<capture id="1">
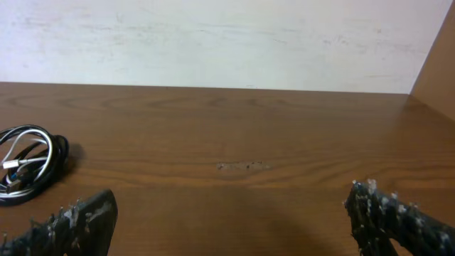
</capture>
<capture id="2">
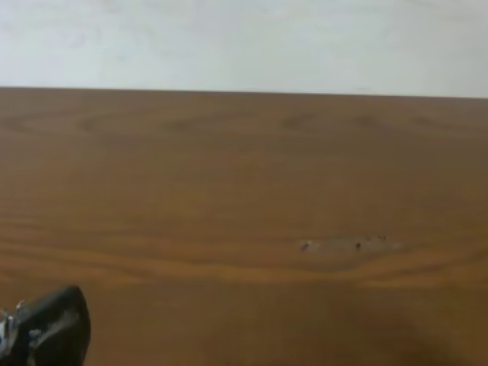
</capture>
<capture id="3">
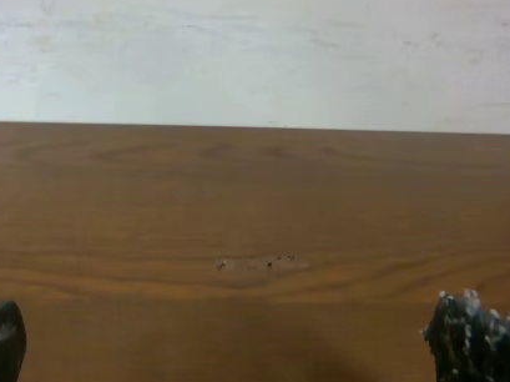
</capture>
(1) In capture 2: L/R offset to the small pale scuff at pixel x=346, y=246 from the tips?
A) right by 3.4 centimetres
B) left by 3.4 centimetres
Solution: A)
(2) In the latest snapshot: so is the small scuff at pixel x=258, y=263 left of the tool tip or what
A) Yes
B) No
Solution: B)
